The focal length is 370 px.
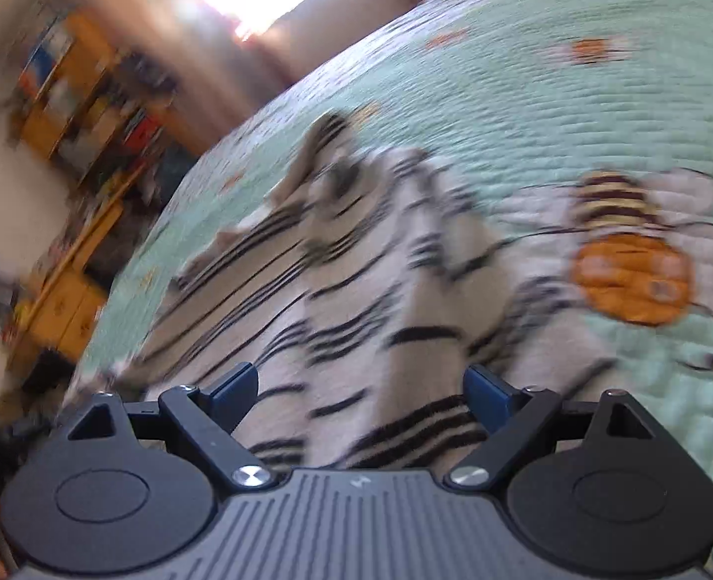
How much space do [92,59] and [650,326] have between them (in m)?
2.748

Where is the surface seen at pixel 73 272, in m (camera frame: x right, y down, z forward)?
(-1.388, -0.073, 1.417)

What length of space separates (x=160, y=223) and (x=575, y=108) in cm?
131.6

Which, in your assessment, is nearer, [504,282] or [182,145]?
[504,282]

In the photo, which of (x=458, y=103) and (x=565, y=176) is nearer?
(x=565, y=176)

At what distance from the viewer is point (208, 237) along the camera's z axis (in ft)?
2.080

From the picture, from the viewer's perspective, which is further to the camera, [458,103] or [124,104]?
[124,104]

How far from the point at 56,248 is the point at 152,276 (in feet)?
6.106

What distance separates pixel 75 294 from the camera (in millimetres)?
1387

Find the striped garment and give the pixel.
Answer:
(361,274)

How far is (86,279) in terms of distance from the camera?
1.477 meters

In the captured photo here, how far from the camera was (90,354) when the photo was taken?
750 millimetres

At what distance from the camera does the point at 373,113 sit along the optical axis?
0.524m

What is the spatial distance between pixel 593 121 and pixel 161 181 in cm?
253.9

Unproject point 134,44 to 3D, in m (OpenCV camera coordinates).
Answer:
(-1.520, -1.644, 1.744)

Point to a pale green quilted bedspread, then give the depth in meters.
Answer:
(560, 120), 0.253 meters

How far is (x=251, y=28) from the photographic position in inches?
74.22

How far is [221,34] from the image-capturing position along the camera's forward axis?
73.52 inches

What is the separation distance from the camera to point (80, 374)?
2.328 feet
